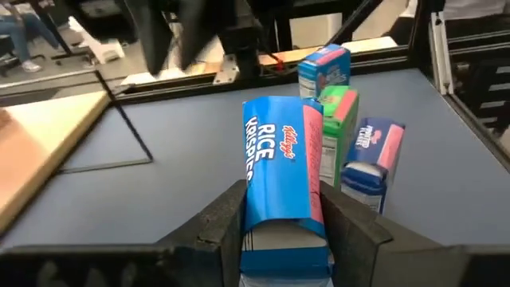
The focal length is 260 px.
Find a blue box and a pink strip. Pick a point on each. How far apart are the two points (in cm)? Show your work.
Blue box: at (285, 250), depth ≈ 8.4 cm
Pink strip: at (312, 116), depth ≈ 11.1 cm
Gap across the image ≈ 4.9 cm
Depth gap = 11.1 - 8.4 = 2.7 cm
Distance = √(gap across the image² + depth gap²) = √(4.9² + 2.7²) = 5.6 cm
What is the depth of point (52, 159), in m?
0.271
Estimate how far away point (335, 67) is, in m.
0.381
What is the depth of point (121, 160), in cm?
48.2
